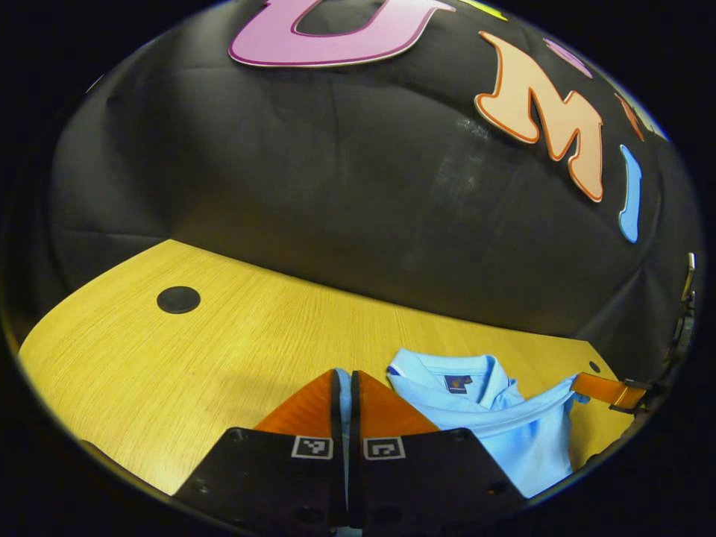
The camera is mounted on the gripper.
Work out how far the light blue shirt seen at (508, 417) is from the camera's viewpoint. Round it. 15 centimeters
Give the depth of the wooden table seen at (186, 359) relative to the camera. Round it. 15 centimeters
Depth-wise, which is further back, the spot at (310, 192) or the spot at (254, 311)? the spot at (310, 192)
Find the distance between the spot at (500, 224) and the camera. Round it. 28 centimeters
In this picture, how far from the camera is the spot at (387, 426)? Round it. 8 centimeters
What's the depth to the spot at (347, 309)? Round it. 29 centimeters
I need to know: is the spot at (303, 98) over 37 centimeters from the camera? (Y/N) N
How much distance separates the camera from the spot at (335, 375)? Round it. 13 centimeters
